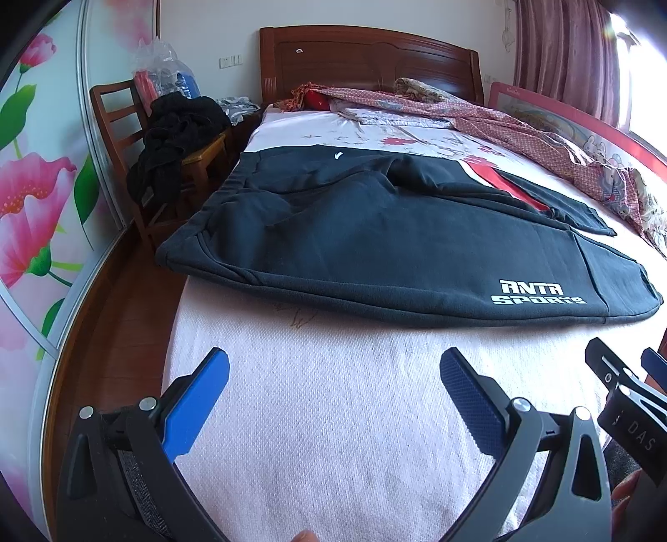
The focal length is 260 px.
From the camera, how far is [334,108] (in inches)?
43.26

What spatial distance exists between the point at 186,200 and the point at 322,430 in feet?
3.23

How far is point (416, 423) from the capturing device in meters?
0.14

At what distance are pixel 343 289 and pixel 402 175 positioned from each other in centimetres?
21.6

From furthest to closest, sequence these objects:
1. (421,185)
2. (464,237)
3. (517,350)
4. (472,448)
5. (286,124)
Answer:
(286,124)
(421,185)
(464,237)
(517,350)
(472,448)

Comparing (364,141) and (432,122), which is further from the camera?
(432,122)

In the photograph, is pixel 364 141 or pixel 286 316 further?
pixel 364 141

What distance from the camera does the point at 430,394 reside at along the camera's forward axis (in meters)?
0.15

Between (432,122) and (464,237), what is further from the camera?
(432,122)

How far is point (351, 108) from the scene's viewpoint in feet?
3.56

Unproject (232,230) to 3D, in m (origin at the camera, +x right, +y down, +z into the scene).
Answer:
(-0.103, -0.051, 0.244)

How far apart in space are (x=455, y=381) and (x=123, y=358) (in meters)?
1.02

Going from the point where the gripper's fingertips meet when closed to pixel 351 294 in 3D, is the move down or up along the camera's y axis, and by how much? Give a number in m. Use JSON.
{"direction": "up", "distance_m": 0.025}

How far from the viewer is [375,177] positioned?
30.1 centimetres

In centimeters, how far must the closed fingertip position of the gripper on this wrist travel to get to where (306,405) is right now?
4.8

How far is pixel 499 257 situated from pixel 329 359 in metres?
0.22

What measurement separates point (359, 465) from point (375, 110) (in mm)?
1290

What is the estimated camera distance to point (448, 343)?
17.5cm

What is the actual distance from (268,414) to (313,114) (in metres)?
1.17

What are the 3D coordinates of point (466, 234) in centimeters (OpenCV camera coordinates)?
(15.6, -5.3, 26.8)

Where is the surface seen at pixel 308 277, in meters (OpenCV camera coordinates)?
(-0.020, -0.002, 0.212)

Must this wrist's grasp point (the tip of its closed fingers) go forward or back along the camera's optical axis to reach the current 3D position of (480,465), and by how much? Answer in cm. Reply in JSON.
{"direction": "back", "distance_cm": 2.1}

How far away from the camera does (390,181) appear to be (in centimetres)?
32.7

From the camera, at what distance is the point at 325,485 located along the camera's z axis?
110 mm

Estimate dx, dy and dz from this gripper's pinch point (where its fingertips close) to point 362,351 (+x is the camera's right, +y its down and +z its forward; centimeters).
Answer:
(2.1, 1.5, 4.2)

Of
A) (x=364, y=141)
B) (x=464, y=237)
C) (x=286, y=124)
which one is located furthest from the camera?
(x=286, y=124)

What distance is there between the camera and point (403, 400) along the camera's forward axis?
147 millimetres
